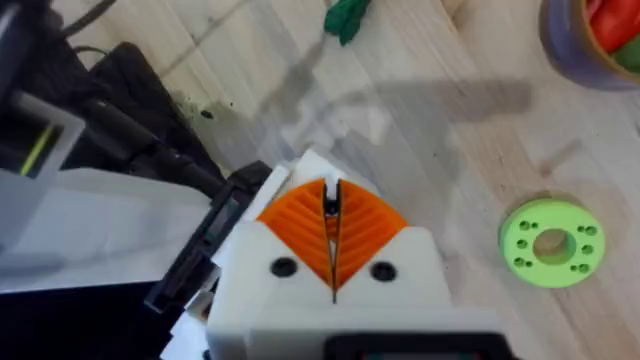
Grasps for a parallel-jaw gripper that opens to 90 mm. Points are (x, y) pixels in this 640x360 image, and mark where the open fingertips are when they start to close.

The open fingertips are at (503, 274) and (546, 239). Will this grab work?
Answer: Yes

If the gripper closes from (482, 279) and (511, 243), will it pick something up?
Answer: No

